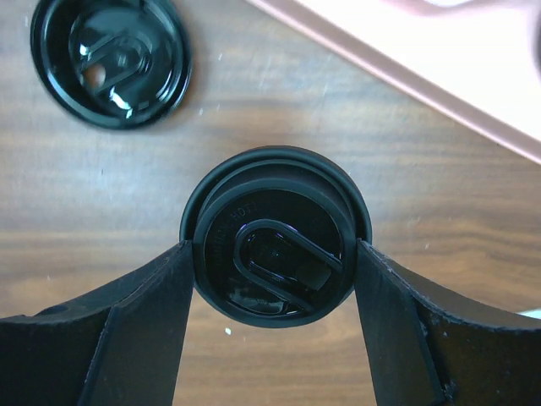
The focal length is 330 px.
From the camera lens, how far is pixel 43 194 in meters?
0.24

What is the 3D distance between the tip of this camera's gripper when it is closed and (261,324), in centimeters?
3.5

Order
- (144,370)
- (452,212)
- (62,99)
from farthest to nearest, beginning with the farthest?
(452,212) > (62,99) > (144,370)

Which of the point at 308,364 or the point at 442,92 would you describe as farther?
the point at 308,364

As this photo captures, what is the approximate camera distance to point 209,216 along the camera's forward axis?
0.444 feet

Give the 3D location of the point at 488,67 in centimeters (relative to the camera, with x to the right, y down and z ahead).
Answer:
(13.3, -8.9, 20.7)

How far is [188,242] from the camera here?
141mm

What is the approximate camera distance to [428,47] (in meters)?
0.20

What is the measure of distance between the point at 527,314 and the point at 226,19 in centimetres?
33.2

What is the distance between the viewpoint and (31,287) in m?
0.26

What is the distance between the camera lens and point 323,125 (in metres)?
0.23

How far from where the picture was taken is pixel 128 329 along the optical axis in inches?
3.21

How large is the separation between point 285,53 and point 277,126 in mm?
47

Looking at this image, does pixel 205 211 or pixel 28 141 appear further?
pixel 28 141

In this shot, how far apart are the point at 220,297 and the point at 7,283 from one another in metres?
0.22

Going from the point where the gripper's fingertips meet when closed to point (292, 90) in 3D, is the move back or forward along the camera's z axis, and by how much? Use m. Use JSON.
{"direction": "forward", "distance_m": 0.074}

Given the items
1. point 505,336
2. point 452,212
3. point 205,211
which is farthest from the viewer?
point 452,212

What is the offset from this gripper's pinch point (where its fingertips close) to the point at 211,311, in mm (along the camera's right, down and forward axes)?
(-52, 66, 121)

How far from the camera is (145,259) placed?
255 millimetres

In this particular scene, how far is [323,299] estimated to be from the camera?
14.5cm

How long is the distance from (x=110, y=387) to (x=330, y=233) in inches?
3.64

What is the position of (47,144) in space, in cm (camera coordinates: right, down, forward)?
(-15.9, -4.4, 22.7)

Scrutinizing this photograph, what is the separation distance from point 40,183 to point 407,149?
0.26 meters

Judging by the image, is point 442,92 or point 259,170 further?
point 442,92

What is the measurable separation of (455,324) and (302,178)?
8.1cm

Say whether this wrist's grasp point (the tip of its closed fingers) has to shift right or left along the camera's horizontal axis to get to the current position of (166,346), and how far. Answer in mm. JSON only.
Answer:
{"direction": "left", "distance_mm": 35}

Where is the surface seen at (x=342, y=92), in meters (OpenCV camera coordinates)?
(0.045, -0.079, 0.225)
